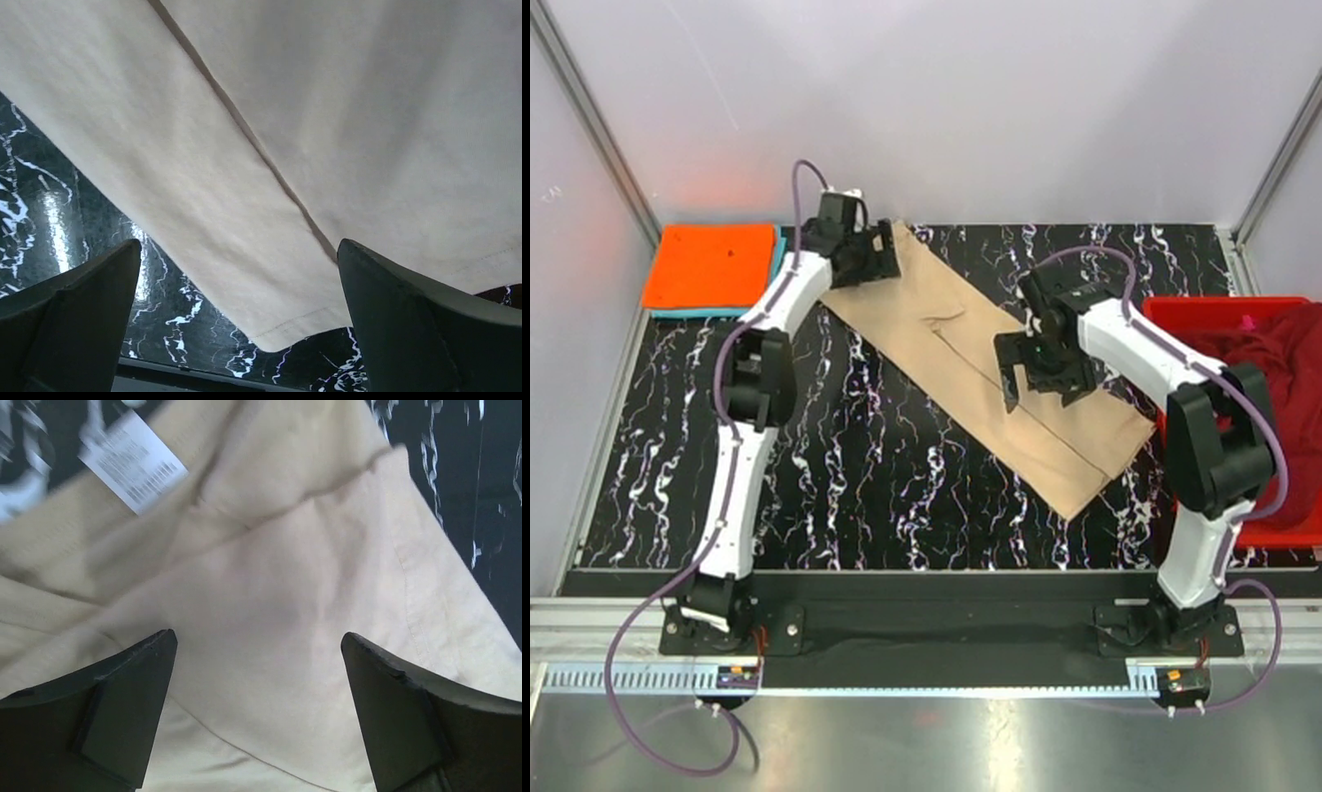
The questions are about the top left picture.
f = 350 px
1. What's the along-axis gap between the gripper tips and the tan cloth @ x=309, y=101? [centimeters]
Something like 6.8 cm.
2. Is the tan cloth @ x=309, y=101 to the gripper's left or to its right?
The tan cloth @ x=309, y=101? right.
